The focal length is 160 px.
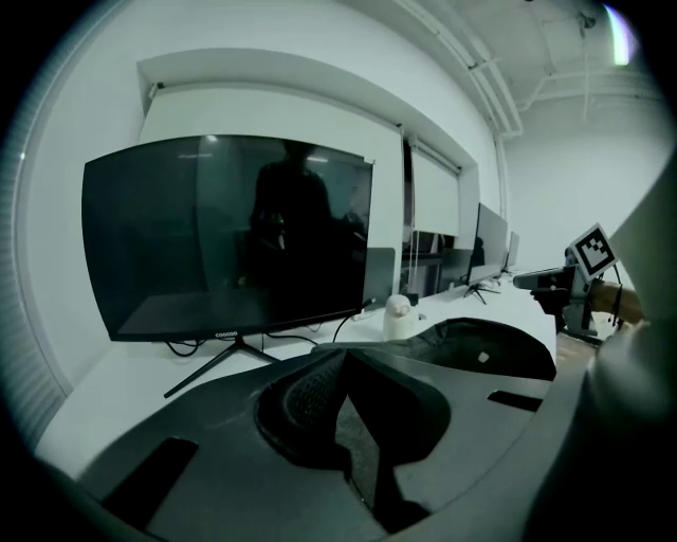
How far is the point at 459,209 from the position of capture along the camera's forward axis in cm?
119.0

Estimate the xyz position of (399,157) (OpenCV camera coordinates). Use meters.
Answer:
(0.326, -0.635, 0.752)

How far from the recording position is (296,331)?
0.46 meters

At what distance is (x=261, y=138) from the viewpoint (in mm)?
204

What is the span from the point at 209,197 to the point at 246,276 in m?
0.14

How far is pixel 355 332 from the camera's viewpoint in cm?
47.4

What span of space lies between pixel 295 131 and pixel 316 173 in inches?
18.53

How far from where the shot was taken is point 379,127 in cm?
66.6

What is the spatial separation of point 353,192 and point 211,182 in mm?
255

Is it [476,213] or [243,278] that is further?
[476,213]

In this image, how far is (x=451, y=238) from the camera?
50.80 inches

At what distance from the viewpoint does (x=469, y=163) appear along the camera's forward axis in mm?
998

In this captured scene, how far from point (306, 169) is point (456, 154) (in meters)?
1.38

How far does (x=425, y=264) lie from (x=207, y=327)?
133.4cm

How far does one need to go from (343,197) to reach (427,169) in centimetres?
105.9

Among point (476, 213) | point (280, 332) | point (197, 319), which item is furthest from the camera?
point (476, 213)

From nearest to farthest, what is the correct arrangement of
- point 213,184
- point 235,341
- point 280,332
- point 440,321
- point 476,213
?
point 213,184
point 235,341
point 280,332
point 440,321
point 476,213

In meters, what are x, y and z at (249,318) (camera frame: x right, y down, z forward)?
(-0.174, 0.090, 0.273)

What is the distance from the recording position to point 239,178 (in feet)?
0.69

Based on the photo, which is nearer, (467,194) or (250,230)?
(250,230)

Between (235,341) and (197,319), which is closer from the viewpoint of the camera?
(197,319)

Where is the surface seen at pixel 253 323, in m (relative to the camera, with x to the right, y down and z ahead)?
(-0.169, 0.102, 0.279)

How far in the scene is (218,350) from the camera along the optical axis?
0.33 meters
